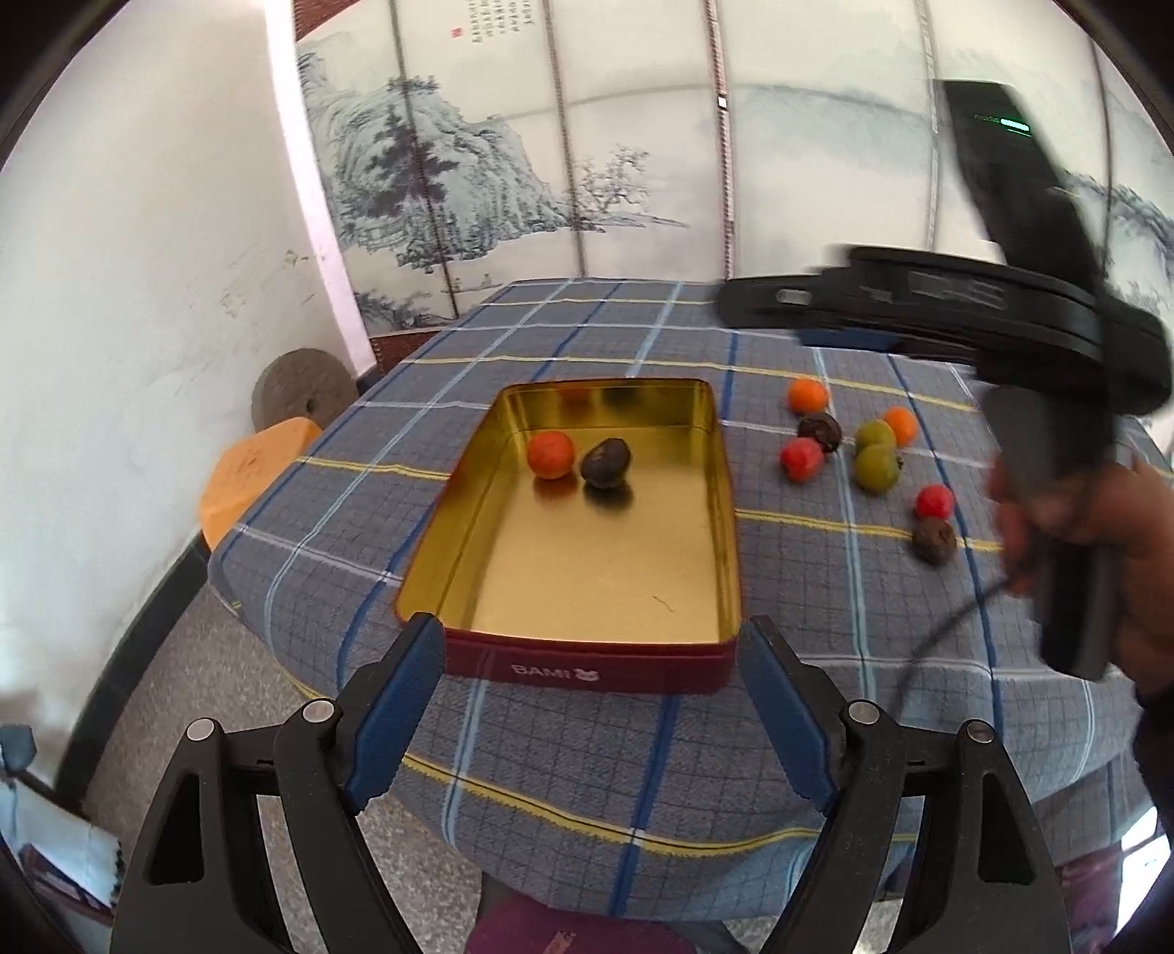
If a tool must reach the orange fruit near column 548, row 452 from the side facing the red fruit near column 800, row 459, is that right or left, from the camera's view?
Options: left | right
right

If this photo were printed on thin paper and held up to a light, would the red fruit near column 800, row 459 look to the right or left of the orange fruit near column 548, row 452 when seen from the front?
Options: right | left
right

